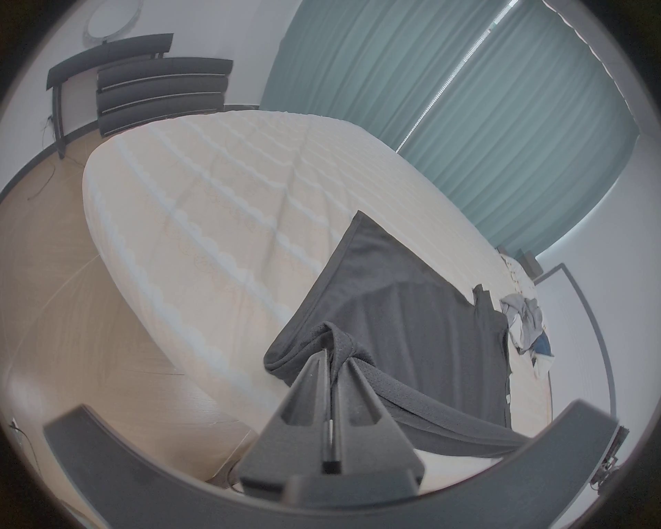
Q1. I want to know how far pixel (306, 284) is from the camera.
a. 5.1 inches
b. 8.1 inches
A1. b

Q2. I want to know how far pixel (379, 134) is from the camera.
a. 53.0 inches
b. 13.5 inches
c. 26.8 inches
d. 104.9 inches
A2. a

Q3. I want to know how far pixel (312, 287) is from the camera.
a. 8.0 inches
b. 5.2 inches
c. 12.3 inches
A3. a

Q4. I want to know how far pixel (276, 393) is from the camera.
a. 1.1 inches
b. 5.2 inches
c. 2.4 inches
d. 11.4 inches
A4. b

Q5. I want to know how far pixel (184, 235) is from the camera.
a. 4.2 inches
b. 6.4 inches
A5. b

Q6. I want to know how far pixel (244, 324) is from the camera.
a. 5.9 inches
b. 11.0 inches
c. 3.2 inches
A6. a

